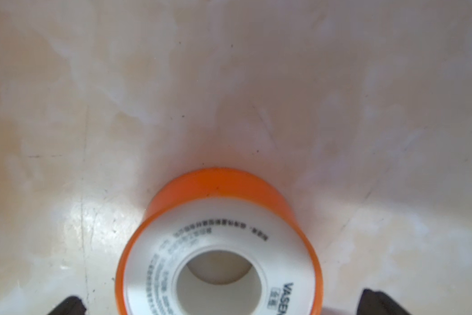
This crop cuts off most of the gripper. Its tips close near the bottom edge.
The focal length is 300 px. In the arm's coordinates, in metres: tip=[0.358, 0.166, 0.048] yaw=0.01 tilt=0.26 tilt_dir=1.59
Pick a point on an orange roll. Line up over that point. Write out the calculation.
Orange roll: pixel (218, 280)
Spot straight below the gripper: (227, 247)
Error right in the image ≈ -0.003 m
Error up in the image ≈ -0.016 m
Image right, in the arm's axes = (cos(yaw), sin(yaw)) = (cos(0.01), sin(0.01)) = (1.000, 0.010)
Image up, in the arm's axes = (-sin(yaw), cos(yaw)) = (-0.010, 1.000)
Move = error right * image right + error up * image up = -0.003 * (1.000, 0.010) + (-0.016) * (-0.010, 1.000) = (-0.003, -0.016) m
Target = tip + move = (0.358, 0.166) + (-0.003, -0.016) = (0.355, 0.150) m
Distance to move = sqrt((-0.003)^2 + (-0.016)^2) = 0.016 m
Lined up before moving (within 0.02 m)? 0.016 < 0.02, so yes
